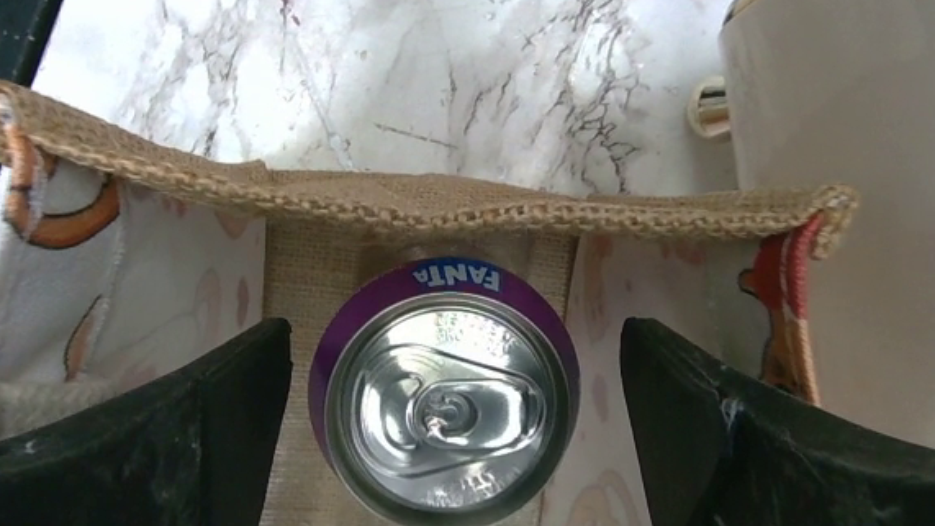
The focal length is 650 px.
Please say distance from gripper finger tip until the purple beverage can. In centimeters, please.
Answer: approximately 1.7cm
